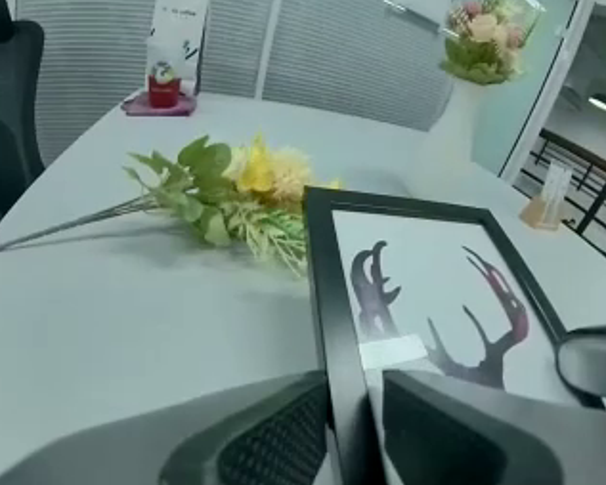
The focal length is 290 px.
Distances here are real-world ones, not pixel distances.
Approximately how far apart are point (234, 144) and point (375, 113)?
118.5 cm

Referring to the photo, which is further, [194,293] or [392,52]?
[392,52]

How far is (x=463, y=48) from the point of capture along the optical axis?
29.9 cm

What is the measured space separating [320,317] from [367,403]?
1.67 inches

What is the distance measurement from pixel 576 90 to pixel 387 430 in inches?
212.91

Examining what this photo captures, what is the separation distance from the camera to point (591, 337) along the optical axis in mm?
97

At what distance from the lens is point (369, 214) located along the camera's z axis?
0.552ft

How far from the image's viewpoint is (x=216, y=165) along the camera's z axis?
23.5cm

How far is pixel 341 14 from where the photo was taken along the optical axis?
107.3 centimetres

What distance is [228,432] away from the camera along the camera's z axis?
0.07m

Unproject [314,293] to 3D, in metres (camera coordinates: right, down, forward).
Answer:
(0.005, 0.024, 0.136)

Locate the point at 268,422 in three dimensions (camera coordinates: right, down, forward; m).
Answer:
(-0.011, 0.052, 0.077)

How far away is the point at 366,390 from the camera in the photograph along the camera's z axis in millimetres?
114

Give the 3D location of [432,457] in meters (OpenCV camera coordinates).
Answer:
(0.038, 0.068, 0.073)

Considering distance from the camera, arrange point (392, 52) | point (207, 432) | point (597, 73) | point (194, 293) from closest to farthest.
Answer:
point (207, 432)
point (194, 293)
point (392, 52)
point (597, 73)

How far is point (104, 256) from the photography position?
229 millimetres

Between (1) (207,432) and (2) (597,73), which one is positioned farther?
(2) (597,73)

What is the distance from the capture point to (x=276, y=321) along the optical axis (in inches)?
8.32

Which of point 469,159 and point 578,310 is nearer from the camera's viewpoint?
point 578,310

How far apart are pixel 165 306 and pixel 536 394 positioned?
242 millimetres

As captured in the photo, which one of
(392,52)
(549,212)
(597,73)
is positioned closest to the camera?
(549,212)

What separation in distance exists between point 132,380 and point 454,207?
23.4cm

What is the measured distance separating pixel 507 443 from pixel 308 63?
143.9 cm
